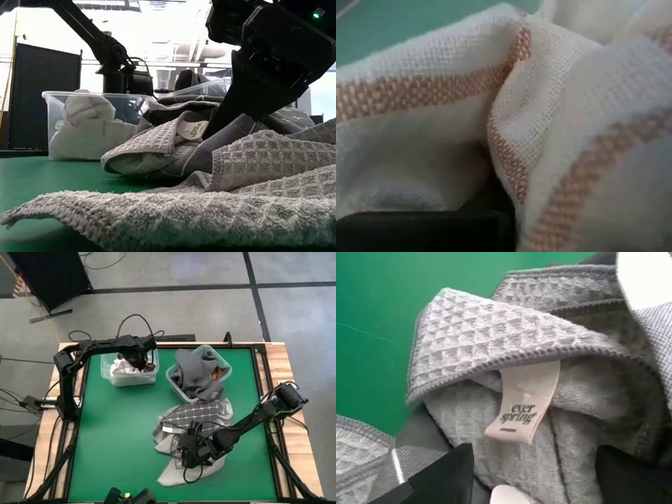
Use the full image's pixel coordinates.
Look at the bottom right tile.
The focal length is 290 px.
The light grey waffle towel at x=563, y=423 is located 0.015 meters from the end effector's fingertips.
